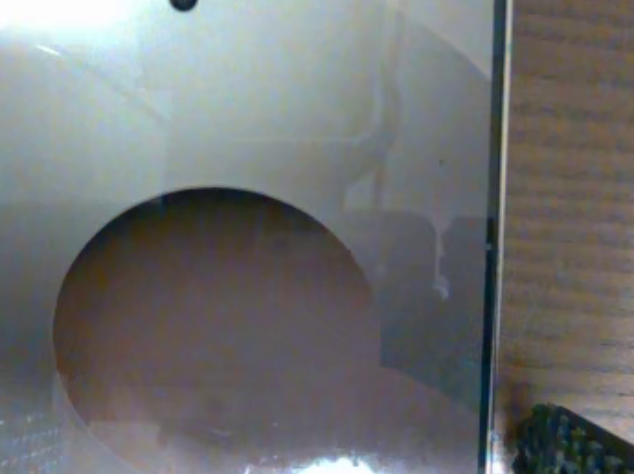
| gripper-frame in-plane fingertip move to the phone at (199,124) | Left: 0.004 meters, then up: 0.049 meters. |
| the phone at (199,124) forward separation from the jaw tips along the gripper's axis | 0.009 meters. |
